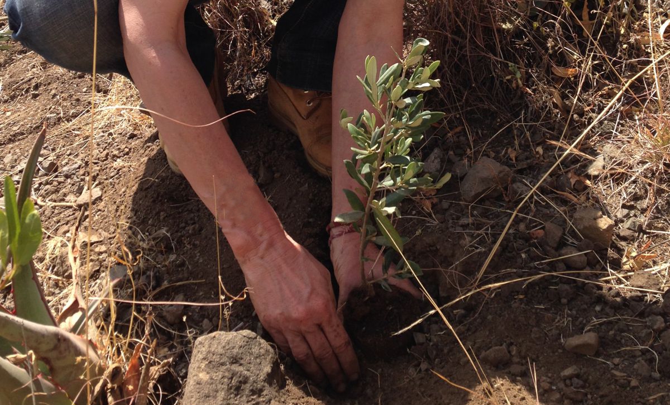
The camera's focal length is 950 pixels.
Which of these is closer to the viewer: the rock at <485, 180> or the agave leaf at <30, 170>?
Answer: The agave leaf is closer.
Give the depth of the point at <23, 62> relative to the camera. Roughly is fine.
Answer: Maybe 168 centimetres.
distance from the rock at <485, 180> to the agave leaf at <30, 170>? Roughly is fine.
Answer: Roughly 55 centimetres.
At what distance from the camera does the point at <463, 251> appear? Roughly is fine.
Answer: 116 centimetres or so.
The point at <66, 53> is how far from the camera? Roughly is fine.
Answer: Approximately 120 centimetres.
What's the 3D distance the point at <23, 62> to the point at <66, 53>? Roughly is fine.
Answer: My estimate is 53 centimetres.
